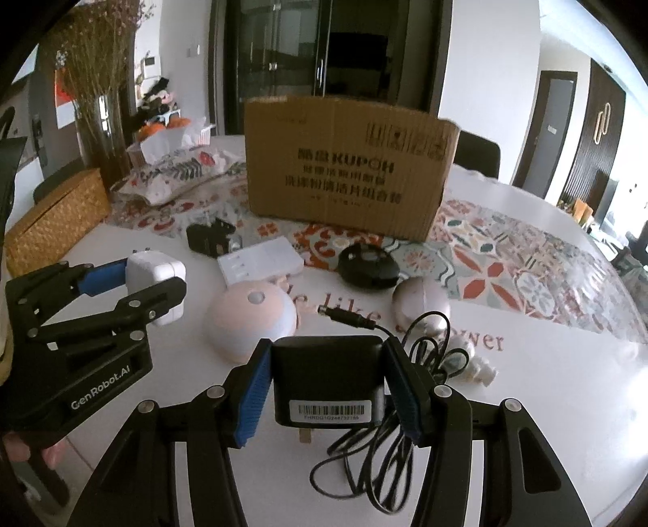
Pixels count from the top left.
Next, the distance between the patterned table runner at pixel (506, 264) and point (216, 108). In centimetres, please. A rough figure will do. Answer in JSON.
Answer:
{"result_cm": 198}
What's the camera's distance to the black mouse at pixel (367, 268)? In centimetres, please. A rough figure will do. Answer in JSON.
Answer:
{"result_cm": 22}
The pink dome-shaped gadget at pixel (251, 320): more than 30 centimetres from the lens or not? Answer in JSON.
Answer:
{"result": false}
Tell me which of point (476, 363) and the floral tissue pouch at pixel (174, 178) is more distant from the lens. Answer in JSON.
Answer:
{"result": "floral tissue pouch at pixel (174, 178)"}
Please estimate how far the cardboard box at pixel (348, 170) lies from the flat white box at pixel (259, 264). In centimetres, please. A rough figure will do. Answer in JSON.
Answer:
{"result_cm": 13}
